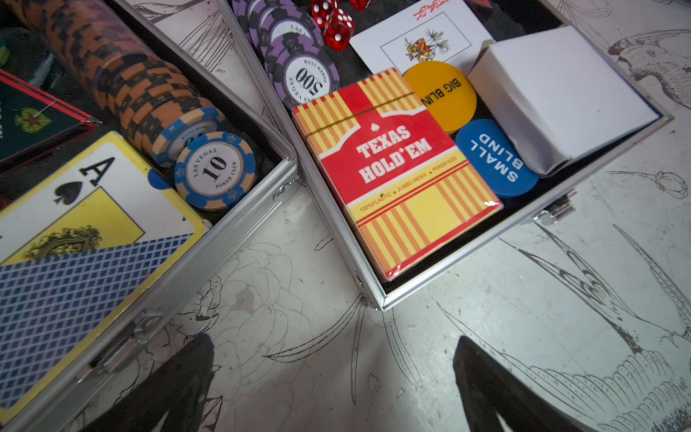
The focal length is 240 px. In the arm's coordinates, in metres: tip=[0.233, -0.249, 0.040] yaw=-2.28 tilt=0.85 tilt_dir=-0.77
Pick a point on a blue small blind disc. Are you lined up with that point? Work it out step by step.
Blue small blind disc: at (493, 160)
Where the gripper would land if lowered straight down: (331, 341)
Gap right in the image ≈ 0.089 m
Gap up in the image ≈ 0.085 m
Image right, in the arm's axes = (cos(yaw), sin(yaw)) = (cos(-2.28), sin(-2.28)) = (-0.651, -0.759)
Image up, in the arm's axes = (-sin(yaw), cos(yaw)) = (0.759, -0.651)
Move = gap right × image right + gap up × image up = 0.089 × (-0.651, -0.759) + 0.085 × (0.759, -0.651) = (0.007, -0.123) m
New position = tip + move = (0.233, -0.249) + (0.007, -0.123) = (0.240, -0.372) m
Length of the move = √(0.007² + (-0.123)²) = 0.123 m
Lined up (within 0.02 m)? 0.123 ≥ 0.02, so no
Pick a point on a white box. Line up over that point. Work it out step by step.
White box: at (560, 94)
Where the gripper would land if lowered straight down: (331, 341)
Gap right in the image ≈ 0.120 m
Gap up in the image ≈ 0.114 m
Image right, in the arm's axes = (cos(yaw), sin(yaw)) = (cos(-2.28), sin(-2.28)) = (-0.651, -0.759)
Image up, in the arm's axes = (-sin(yaw), cos(yaw)) = (0.759, -0.651)
Move = gap right × image right + gap up × image up = 0.120 × (-0.651, -0.759) + 0.114 × (0.759, -0.651) = (0.008, -0.165) m
New position = tip + move = (0.233, -0.249) + (0.008, -0.165) = (0.241, -0.414) m
Length of the move = √(0.008² + (-0.165)²) = 0.165 m
Lined up already (within 0.02 m)? 0.165 ≥ 0.02, so no
